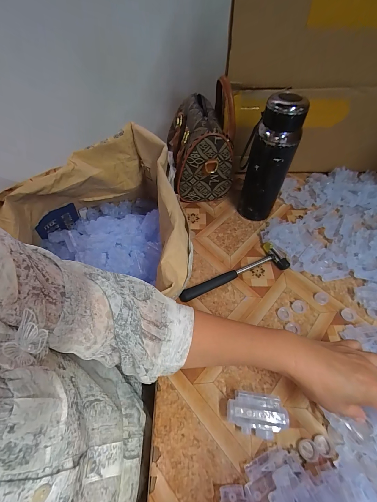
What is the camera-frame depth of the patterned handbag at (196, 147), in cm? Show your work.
Edge pixels: (221, 76), (220, 198)
Real size across the line of sight ≈ 29.0 cm
Size in pixels = sqrt((221 - 220)^2 + (198 - 76)^2) = 122 px
Focal length ≈ 240 px
Distance = focal length * real size / size in pixels = 240 * 29.0 / 122 = 57.0 cm
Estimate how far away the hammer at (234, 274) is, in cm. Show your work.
Edge pixels: (179, 294), (287, 259)
Real size across the line of sight ≈ 20.5 cm
Size in pixels = sqrt((287 - 179)^2 + (294 - 259)^2) = 114 px
Distance = focal length * real size / size in pixels = 240 * 20.5 / 114 = 43.2 cm
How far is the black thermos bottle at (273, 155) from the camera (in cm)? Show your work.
Edge pixels: (294, 92), (243, 217)
Real size across the line of sight ≈ 25.4 cm
Size in pixels = sqrt((294 - 243)^2 + (217 - 92)^2) = 135 px
Distance = focal length * real size / size in pixels = 240 * 25.4 / 135 = 45.2 cm
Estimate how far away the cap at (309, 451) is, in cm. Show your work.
Edge pixels: (302, 439), (313, 462)
Real size across the line of sight ≈ 3.1 cm
Size in pixels = sqrt((313 - 302)^2 + (462 - 439)^2) = 25 px
Distance = focal length * real size / size in pixels = 240 * 3.1 / 25 = 29.8 cm
